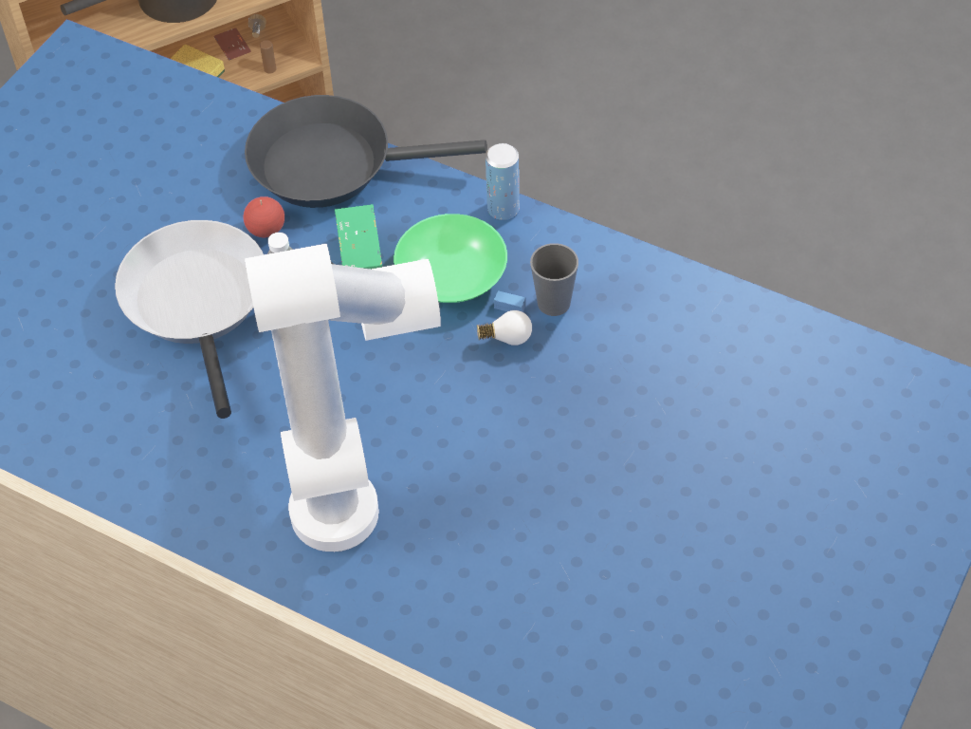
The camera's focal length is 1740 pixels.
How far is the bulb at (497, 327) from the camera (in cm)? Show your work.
Actual span ≈ 8.4 cm
Edge pixels: (477, 327), (531, 327)
Span in pixels = 531 - 477 = 54 px
Depth = focal length × actual span / span in pixels = 1740 × 8.4 / 54 = 270.7 cm
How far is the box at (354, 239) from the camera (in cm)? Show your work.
Actual span ≈ 6.0 cm
Edge pixels: (339, 241), (377, 236)
Span in pixels = √((377 - 339)² + (241 - 236)²) = 38 px
Depth = focal length × actual span / span in pixels = 1740 × 6.0 / 38 = 274.7 cm
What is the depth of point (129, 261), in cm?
278.4
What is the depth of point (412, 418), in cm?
263.8
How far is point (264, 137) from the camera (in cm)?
295.7
